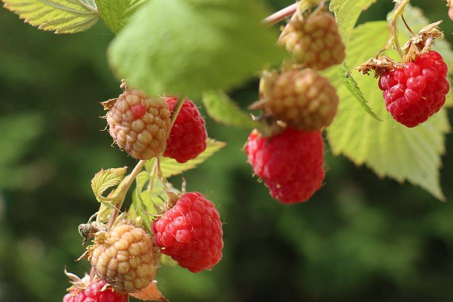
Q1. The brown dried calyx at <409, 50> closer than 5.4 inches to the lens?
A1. No

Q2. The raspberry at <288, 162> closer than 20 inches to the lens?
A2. Yes

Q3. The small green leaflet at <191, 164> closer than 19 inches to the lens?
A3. Yes

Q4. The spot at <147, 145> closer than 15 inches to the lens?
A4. Yes

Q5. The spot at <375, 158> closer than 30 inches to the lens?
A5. Yes

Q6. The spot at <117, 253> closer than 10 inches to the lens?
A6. Yes

